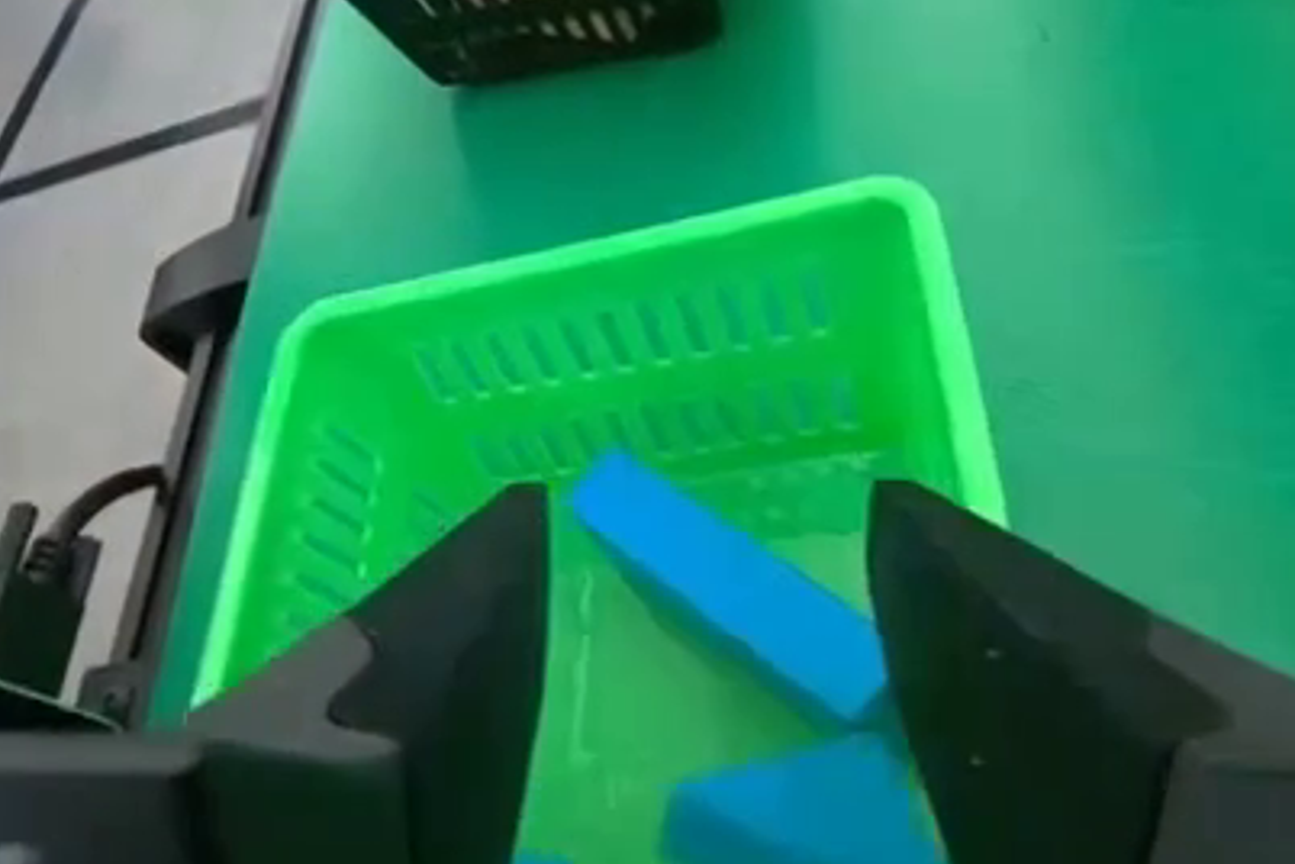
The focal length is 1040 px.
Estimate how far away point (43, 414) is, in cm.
166.1
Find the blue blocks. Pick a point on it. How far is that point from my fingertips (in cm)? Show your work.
Where the fingertips would meet: pixel (706, 524), depth ≈ 10.9 cm
Blue blocks: pixel (719, 604), depth ≈ 15.8 cm
Ahead = object depth − fingertip depth = 15.8 − 10.9 = 4.9 cm
Right of the fingertips ≈ 0.7 cm
Down from the fingertips ≈ 2.0 cm
Distance = √(ahead² + right² + down²) = √(4.9² + 0.7² + 2.0²) = 5.3 cm
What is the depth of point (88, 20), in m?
2.48
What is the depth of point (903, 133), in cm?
24.1
